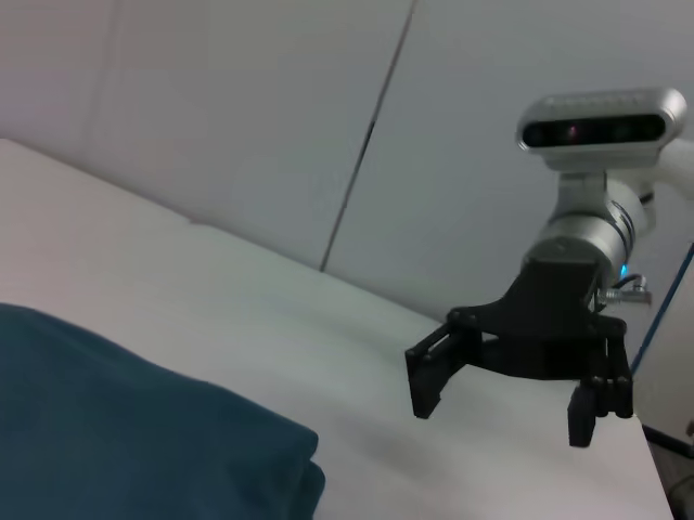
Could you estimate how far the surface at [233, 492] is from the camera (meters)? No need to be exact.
about 0.37 m
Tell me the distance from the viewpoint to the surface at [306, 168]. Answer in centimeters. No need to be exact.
about 86 cm
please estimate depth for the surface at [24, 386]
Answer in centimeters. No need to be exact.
about 40 cm
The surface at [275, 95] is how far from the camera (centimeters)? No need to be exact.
about 86 cm
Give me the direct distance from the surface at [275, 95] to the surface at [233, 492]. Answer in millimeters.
about 596 mm
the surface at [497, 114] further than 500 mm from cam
yes
